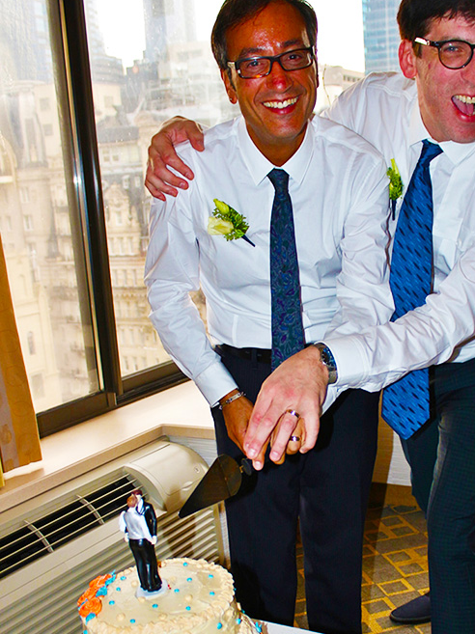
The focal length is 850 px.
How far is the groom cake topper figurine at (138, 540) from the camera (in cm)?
124.8
